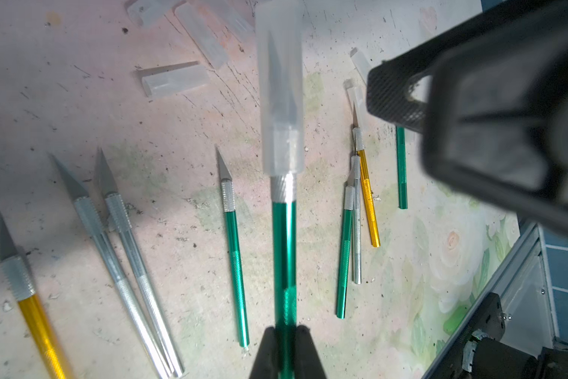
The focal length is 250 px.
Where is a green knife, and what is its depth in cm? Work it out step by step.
Location: (225, 178)
Edge pixels: (223, 161), (245, 347)
Size in pixels = sqrt((245 - 223)**2 + (347 - 161)**2) = 187 px
Actual size ~ 12.6 cm
Distance = focal length * actual size / size in pixels = 250 * 12.6 / 187 = 16.8 cm
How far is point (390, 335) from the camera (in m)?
0.27
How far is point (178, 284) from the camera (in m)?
0.17
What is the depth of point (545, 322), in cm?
51.3
